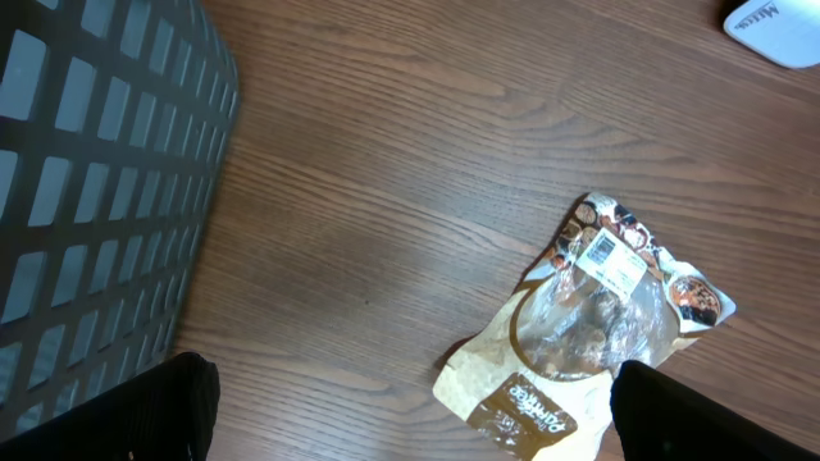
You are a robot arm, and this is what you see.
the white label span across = 0.050 m.
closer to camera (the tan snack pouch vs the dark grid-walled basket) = The dark grid-walled basket.
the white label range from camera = 0.348 m.
